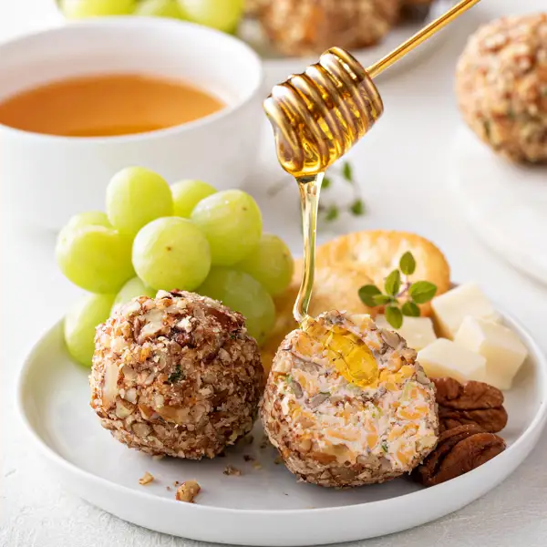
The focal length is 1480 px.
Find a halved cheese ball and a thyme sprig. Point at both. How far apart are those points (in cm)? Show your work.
Halved cheese ball: pixel (348, 403), depth ≈ 39.2 cm
Thyme sprig: pixel (399, 293), depth ≈ 46.7 cm
Gap in the image plane ≈ 3.5 cm
Depth gap = 46.7 - 39.2 = 7.5 cm
Total distance = √(gap in the image plane² + depth gap²) = √(3.5² + 7.5²) = 8.3 cm
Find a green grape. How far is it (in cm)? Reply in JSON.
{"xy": [171, 254], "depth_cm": 43.6}
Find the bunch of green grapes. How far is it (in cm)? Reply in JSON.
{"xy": [170, 252], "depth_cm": 43.6}
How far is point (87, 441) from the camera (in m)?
0.428
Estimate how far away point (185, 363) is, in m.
0.401
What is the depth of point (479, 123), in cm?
56.9
